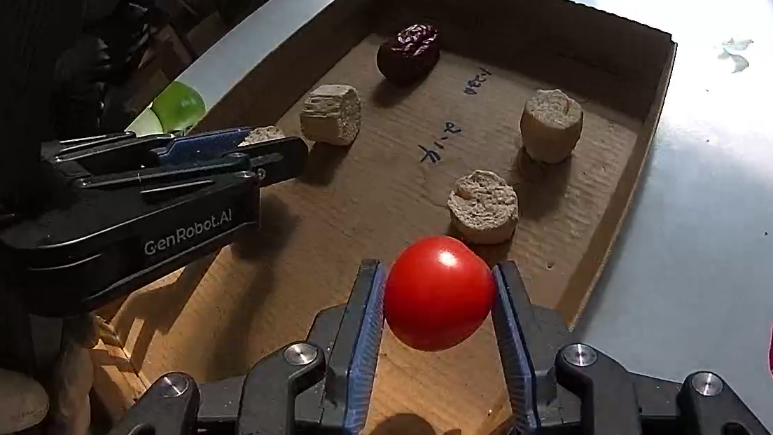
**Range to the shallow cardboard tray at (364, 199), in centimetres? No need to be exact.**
The depth of the shallow cardboard tray at (364, 199) is 20 centimetres.

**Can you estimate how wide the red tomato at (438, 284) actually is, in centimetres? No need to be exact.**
Width-wise, the red tomato at (438, 284) comes in at 3 centimetres.

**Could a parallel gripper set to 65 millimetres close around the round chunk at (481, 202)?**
Yep

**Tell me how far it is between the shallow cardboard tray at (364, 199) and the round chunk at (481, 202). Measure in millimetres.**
The shallow cardboard tray at (364, 199) and the round chunk at (481, 202) sit about 62 millimetres from each other.

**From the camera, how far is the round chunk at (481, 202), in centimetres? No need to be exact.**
The z-distance from the camera to the round chunk at (481, 202) is 17 centimetres.

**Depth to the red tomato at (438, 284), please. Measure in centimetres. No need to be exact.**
Looking through the camera, the red tomato at (438, 284) is about 10 centimetres away.

